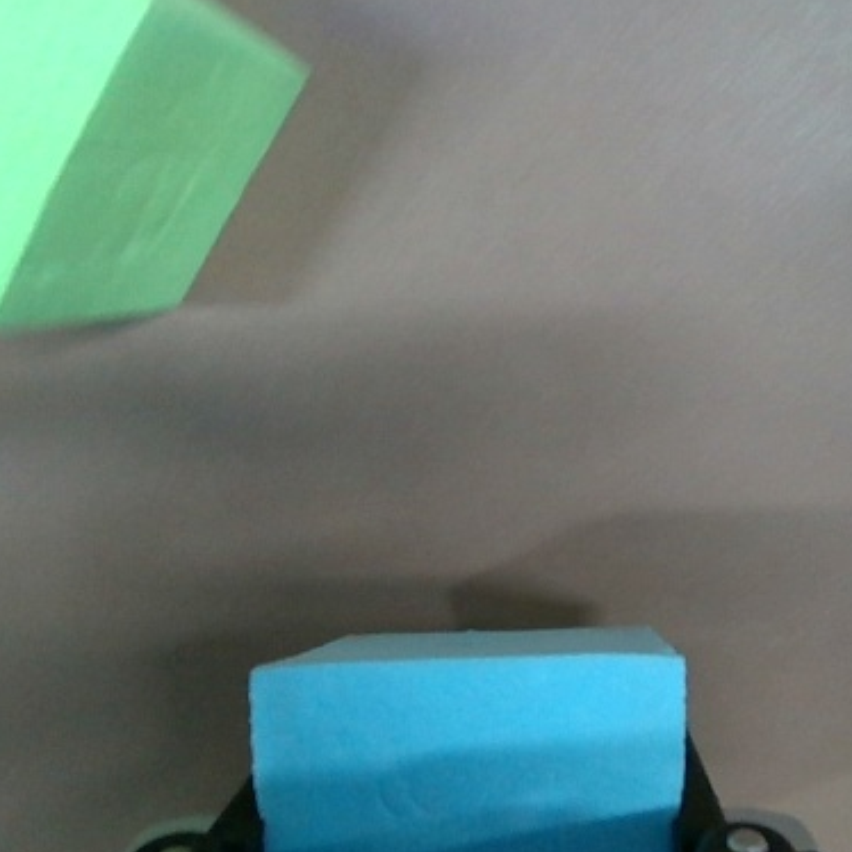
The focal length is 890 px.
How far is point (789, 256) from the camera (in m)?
0.18
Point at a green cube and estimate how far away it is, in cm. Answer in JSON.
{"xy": [46, 121], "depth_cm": 12.3}
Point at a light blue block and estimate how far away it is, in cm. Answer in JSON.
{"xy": [472, 791], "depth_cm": 12.2}
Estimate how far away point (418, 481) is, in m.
0.20
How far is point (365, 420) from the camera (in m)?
0.20
